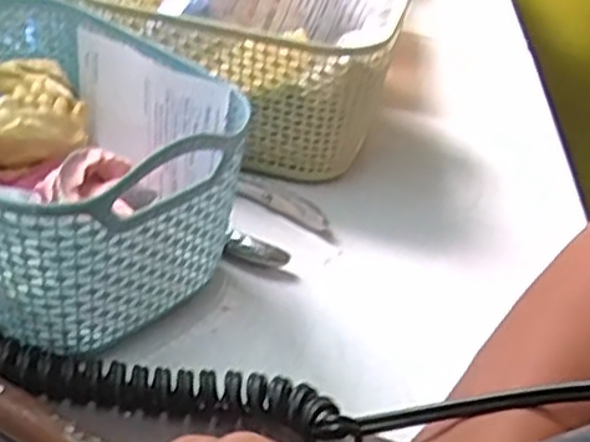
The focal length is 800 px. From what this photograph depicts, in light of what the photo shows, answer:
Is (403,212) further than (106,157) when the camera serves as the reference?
Yes

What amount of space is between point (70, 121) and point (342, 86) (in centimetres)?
13.0

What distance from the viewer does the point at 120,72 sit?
363 mm

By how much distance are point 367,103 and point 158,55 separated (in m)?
0.12

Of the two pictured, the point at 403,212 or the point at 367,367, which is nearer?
the point at 367,367

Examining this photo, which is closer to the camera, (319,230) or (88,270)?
(88,270)

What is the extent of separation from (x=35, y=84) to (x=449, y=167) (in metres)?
0.23

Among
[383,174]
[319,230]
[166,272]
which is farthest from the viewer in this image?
[383,174]

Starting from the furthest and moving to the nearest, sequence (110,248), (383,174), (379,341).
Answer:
1. (383,174)
2. (379,341)
3. (110,248)

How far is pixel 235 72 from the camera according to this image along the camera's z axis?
38.5 cm

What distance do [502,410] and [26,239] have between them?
0.16m

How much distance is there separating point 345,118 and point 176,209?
0.460 ft

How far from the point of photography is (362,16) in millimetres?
441

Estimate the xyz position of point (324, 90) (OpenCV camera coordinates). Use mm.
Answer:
(14, -63, 383)

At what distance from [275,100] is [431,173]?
0.11m

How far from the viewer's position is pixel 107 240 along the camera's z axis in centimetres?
26.9

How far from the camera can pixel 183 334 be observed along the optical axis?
1.079ft

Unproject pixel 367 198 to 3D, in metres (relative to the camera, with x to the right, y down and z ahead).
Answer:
(0.038, -0.012, 0.422)

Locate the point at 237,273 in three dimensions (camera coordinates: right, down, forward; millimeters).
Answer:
(-26, 24, 361)

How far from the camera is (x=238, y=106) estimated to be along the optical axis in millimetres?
321

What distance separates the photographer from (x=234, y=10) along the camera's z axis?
48.3cm

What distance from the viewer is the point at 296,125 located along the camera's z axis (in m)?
0.40

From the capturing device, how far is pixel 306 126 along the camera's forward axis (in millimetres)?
397
